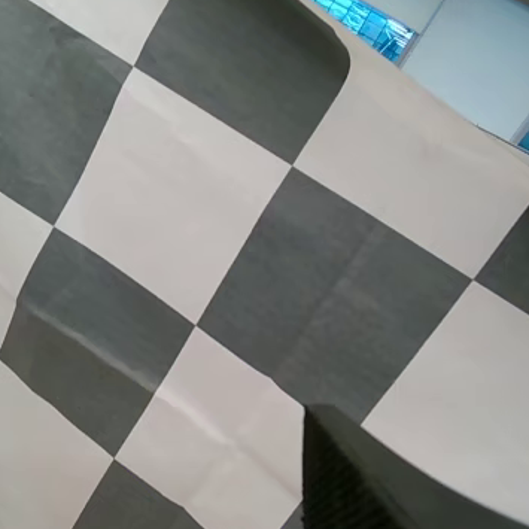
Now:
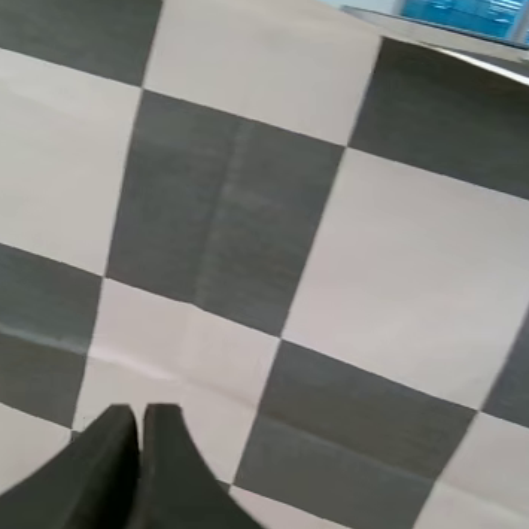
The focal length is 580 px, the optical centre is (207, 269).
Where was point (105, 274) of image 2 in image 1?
[197, 324]
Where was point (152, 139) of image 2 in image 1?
[287, 215]
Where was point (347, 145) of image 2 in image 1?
[475, 279]
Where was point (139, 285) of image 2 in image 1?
[227, 344]
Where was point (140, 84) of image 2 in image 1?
[292, 162]
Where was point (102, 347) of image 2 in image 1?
[170, 391]
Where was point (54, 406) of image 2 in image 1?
[106, 431]
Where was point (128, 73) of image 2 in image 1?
[284, 149]
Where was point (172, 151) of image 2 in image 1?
[301, 231]
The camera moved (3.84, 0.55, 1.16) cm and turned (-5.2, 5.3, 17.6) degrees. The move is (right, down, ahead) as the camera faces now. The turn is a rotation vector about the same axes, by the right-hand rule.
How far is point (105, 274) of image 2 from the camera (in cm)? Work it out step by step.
Same point in image 1: (197, 324)
Lens distortion: small
Corrected for the turn = (197, 324) rotated by (5.2, -5.3, -17.6) degrees = (153, 281)
Parallax in x = 153 - 105 = 48 px
Pixels from centre = 153 - 207 = -54 px
Depth = (focal length × move right - pixels from centre × move ahead) / parallax = (580 × 3.84 - (-54) × 1.16) / 48 = (2227.2 - (-62.64)) / 48 = 2289.84 / 48 = 47.7 cm
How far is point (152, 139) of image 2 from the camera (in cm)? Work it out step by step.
Same point in image 1: (287, 215)
Lens distortion: small
Corrected for the turn = (287, 215) rotated by (5.2, -5.3, -17.6) degrees = (206, 149)
Parallax in x = 206 - 152 = 54 px
Pixels from centre = 206 - 207 = -1 px
Depth = (focal length × move right - pixels from centre × move ahead) / parallax = (580 × 3.84 - (-1) × 1.16) / 54 = (2227.2 - (-1.16)) / 54 = 2228.36 / 54 = 41.3 cm
